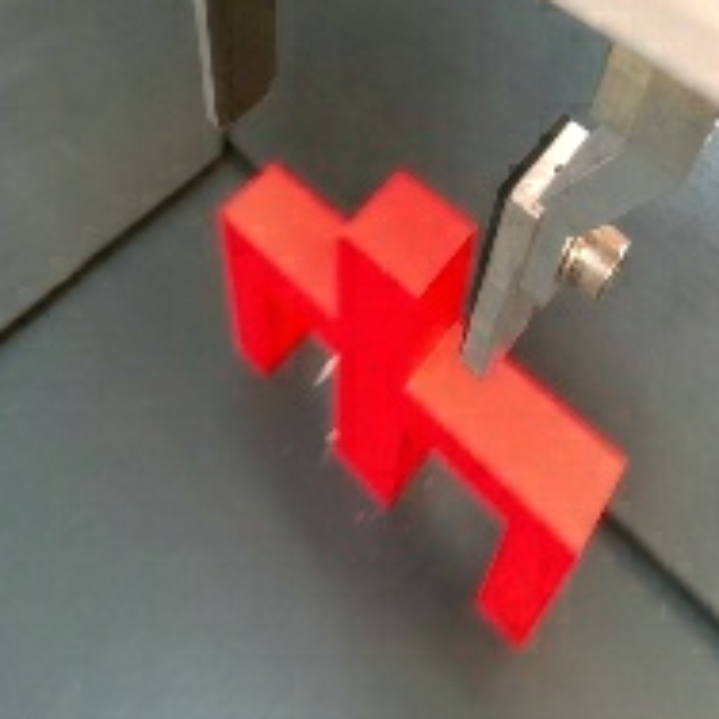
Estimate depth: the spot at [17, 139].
approx. 0.273 m

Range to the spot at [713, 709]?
approx. 0.226 m

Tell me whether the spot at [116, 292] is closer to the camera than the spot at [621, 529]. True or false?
false

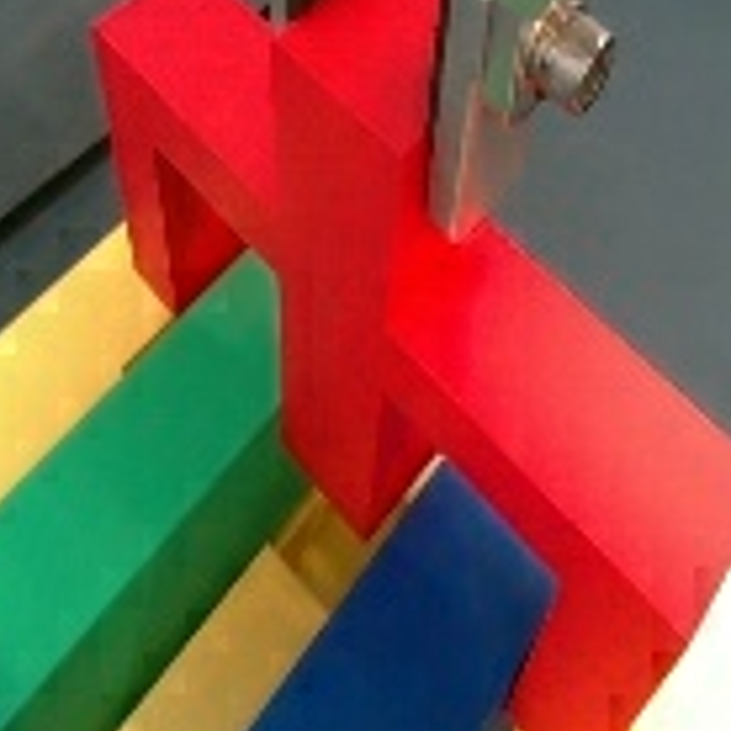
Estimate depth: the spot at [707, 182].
approx. 0.370 m

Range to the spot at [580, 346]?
approx. 0.154 m

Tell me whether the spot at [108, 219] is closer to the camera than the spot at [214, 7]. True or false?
false

